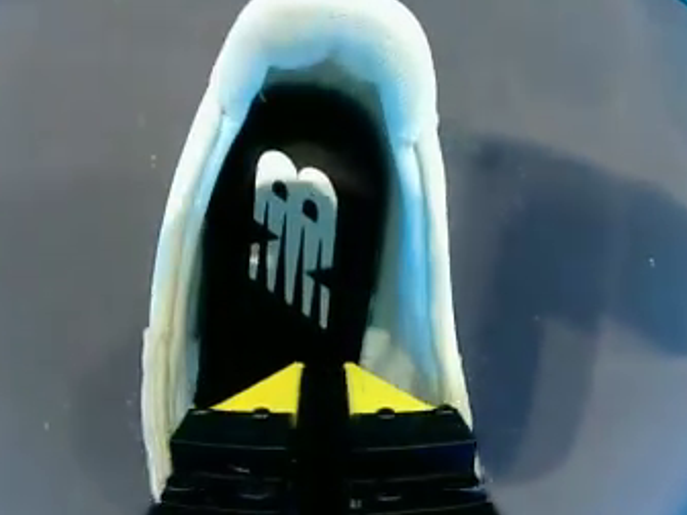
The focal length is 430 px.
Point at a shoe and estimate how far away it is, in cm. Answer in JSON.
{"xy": [303, 248], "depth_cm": 14.5}
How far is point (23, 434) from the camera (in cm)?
15.6
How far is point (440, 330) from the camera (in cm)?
10.7
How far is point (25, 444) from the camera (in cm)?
15.5
